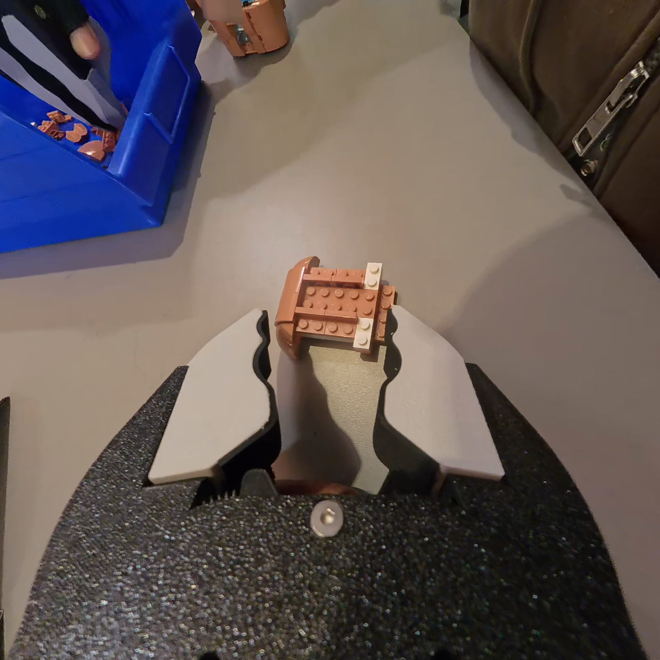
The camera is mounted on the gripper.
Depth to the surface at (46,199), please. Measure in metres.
0.192 metres
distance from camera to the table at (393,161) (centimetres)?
19.1 centimetres
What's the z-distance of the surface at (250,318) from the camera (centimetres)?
11.6 centimetres
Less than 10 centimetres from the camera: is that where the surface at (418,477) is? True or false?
True
